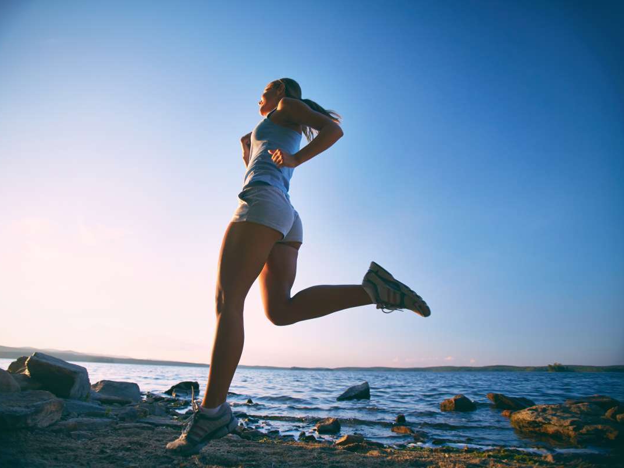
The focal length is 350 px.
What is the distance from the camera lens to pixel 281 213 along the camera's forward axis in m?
2.22

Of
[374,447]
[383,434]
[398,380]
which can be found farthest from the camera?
[398,380]

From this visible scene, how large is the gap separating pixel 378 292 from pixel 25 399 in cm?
284

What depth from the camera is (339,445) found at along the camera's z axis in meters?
3.81

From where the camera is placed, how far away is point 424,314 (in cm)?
229

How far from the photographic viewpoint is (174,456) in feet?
7.40

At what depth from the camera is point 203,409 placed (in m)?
1.99

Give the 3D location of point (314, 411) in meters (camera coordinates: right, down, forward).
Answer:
(0.04, 4.63, 9.03)

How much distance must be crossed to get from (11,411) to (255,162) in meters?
2.35

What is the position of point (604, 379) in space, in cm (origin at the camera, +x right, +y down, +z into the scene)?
(3304, 1645, 4065)

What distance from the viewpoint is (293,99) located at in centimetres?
248

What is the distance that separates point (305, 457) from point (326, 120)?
98.1 inches

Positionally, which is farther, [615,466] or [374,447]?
[374,447]

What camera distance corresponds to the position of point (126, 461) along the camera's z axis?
2.12 meters

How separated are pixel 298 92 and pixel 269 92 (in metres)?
0.24

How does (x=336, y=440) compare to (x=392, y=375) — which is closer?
(x=336, y=440)

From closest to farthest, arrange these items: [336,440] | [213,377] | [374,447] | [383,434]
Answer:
[213,377]
[374,447]
[336,440]
[383,434]

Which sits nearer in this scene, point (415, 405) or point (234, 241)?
point (234, 241)

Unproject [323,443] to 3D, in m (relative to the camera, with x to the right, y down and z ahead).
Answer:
(0.12, 2.34, 3.87)

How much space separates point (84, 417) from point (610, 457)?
532cm

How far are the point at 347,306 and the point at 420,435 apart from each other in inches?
177

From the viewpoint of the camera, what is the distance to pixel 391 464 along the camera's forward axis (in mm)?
2492

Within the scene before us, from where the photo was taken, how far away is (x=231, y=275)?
2.09 metres
